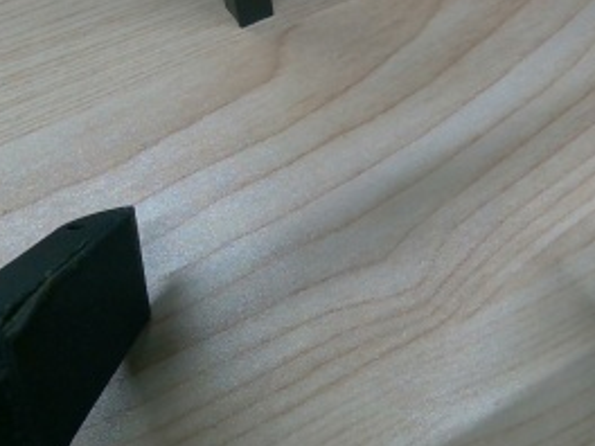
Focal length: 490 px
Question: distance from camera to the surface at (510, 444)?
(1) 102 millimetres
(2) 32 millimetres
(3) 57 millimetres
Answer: 1

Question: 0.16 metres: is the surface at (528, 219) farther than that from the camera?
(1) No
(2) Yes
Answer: 1

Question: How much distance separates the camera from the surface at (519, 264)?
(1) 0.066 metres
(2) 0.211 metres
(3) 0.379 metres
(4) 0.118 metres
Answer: 4

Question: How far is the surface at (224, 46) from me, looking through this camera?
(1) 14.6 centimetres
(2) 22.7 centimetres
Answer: 1

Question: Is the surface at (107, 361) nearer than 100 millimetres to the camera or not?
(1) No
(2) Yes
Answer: 2

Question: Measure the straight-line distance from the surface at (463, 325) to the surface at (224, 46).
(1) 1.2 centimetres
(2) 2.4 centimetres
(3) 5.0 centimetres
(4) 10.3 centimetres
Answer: 4

